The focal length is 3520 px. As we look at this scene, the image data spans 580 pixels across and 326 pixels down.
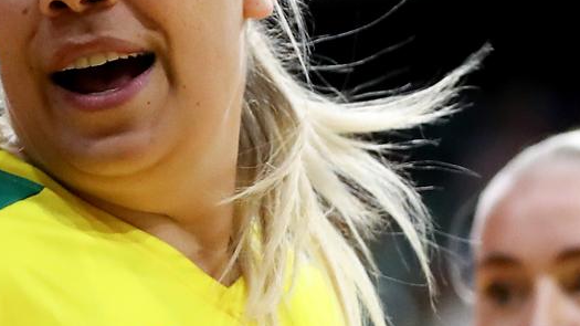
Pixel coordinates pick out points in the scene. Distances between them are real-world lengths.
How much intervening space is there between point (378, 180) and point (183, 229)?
691 mm

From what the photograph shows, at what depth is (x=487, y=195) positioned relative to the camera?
657 cm

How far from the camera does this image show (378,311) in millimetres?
5154

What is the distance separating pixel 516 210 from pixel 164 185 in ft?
6.37

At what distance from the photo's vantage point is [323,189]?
5145mm

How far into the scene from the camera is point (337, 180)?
5.16 meters

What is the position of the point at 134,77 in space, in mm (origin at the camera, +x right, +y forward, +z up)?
(-190, 4296, 104)

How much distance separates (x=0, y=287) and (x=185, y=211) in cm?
71

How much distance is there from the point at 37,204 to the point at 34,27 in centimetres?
22

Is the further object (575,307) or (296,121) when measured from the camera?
(575,307)

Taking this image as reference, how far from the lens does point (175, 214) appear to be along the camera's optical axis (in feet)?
15.0

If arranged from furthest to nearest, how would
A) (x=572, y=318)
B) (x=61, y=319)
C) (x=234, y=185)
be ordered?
1. (x=572, y=318)
2. (x=234, y=185)
3. (x=61, y=319)

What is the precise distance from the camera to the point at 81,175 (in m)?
4.36

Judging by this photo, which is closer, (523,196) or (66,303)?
(66,303)

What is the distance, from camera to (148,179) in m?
4.40

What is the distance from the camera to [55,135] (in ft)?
14.2

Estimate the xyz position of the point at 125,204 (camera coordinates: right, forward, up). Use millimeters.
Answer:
(-209, 4458, -53)

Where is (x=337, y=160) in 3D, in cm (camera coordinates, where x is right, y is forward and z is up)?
(7, 518, 0)

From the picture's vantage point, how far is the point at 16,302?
3.91m

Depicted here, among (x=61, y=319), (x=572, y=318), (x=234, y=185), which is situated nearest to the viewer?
(x=61, y=319)

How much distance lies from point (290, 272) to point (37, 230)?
0.74m

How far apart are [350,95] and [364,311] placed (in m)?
0.99

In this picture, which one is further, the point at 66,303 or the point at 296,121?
the point at 296,121
